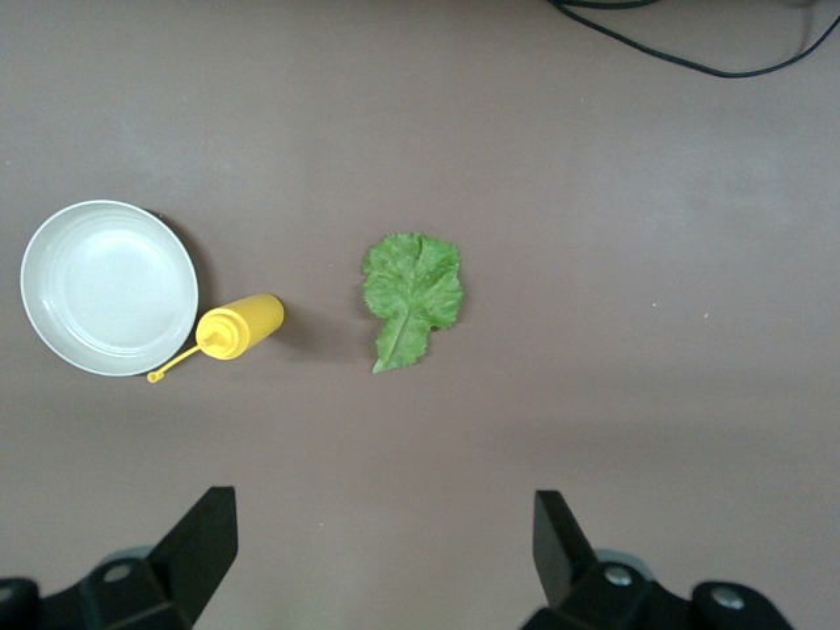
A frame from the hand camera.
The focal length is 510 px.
jaw tips to the green lettuce leaf forward along the gripper's pointing direction: 0.416 metres
fingertip-to-yellow squeeze bottle distance: 0.327 metres
Image vertical correction to aim the jaws at the green lettuce leaf: Up
lateral correction for the green lettuce leaf: Right: 0.003 metres
